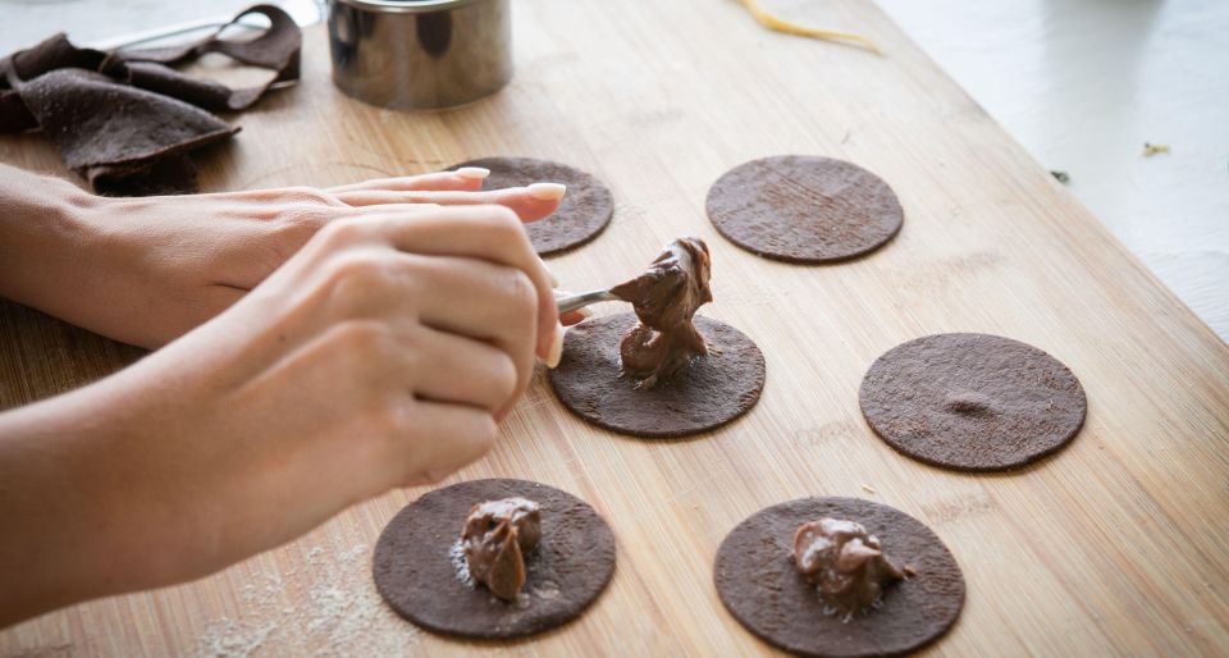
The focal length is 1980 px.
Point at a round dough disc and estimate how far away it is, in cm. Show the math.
Location: (470, 604)
Opposite edges: (373, 569), (613, 558)
Apparent size = √((613 − 373)² + (569 − 558)²) = 240 px
Real size ≈ 8.0 cm
Depth = focal length × real size ÷ apparent size = 1980 × 8.0 ÷ 240 = 66.0 cm
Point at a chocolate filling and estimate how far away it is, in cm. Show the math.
Location: (844, 565)
Opposite edges: (799, 526), (881, 598)
Apparent size = √((881 − 799)² + (598 − 526)²) = 109 px
Real size ≈ 3.5 cm
Depth = focal length × real size ÷ apparent size = 1980 × 3.5 ÷ 109 = 63.6 cm
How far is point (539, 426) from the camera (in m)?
0.72
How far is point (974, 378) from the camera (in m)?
0.73
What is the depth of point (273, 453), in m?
0.57
